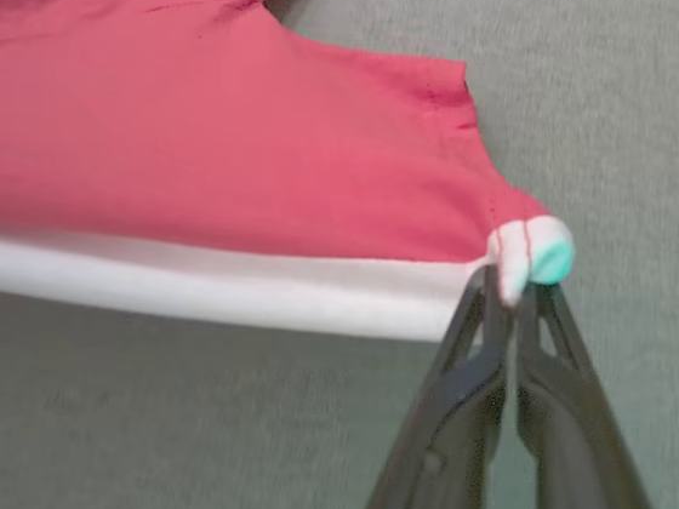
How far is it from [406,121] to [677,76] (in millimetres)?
110

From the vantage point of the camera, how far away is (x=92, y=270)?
0.16m

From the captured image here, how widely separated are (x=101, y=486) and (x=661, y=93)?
0.765ft

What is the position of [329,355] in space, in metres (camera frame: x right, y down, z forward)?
(-0.003, 0.032, 0.199)

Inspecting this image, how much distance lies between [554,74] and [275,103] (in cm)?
10.6

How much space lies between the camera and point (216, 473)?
0.20m

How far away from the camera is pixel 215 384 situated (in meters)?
0.21

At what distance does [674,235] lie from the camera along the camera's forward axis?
7.21 inches

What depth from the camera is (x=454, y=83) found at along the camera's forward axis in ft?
0.70

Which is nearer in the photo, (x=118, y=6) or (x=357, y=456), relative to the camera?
(x=357, y=456)

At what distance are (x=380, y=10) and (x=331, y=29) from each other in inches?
0.89

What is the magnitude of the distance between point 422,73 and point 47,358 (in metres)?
0.16

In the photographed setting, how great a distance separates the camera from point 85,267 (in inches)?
6.48

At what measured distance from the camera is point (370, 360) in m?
0.20

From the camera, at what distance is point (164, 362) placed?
214 millimetres

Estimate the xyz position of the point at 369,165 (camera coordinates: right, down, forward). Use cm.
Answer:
(0.9, -2.7, 18.3)

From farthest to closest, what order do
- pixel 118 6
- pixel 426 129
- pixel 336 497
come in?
pixel 118 6 > pixel 426 129 > pixel 336 497

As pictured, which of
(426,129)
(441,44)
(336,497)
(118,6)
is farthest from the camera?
(118,6)

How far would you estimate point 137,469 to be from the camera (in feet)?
0.67

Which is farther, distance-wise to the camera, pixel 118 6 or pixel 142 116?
pixel 118 6

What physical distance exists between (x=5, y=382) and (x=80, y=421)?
3.2 cm

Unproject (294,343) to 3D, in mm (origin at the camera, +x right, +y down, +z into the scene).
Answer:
(-13, 28, 203)

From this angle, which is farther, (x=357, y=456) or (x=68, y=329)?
(x=68, y=329)
